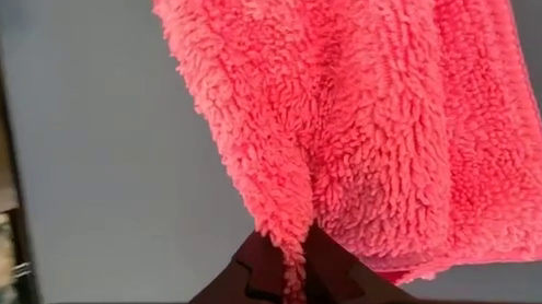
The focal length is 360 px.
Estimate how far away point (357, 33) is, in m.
0.105
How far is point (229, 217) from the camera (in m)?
0.172
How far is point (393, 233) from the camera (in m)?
0.105
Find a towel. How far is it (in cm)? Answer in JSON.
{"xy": [353, 71], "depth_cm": 10.5}
